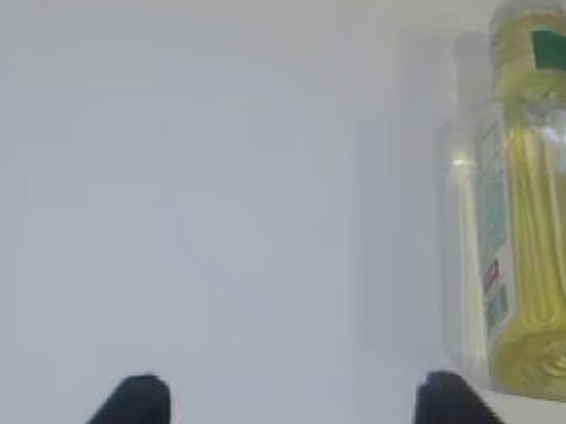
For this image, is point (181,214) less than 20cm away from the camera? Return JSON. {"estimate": false}
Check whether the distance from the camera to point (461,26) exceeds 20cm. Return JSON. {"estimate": true}
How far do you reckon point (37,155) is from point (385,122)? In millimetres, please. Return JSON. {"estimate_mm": 173}
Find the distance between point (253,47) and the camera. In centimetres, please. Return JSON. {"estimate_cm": 50.2}
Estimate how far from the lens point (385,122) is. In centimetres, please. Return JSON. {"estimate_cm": 48.2}
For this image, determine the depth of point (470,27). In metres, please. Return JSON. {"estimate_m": 0.534}
